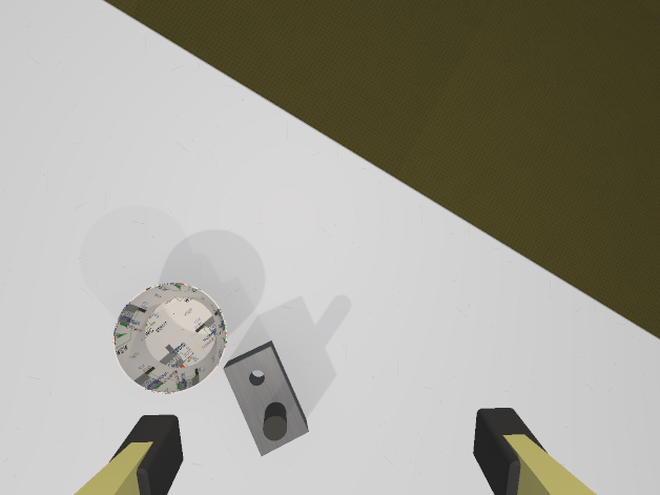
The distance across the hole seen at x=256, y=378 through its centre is 13 mm.
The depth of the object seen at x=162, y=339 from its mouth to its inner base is 29 mm.
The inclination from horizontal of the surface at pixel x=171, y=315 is 0 deg.
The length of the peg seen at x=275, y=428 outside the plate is 31 mm.
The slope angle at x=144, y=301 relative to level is 67 deg.
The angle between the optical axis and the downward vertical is 10 deg.
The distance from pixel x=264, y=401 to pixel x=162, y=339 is 105 mm.
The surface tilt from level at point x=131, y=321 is 66 deg.
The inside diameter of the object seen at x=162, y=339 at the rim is 86 mm.
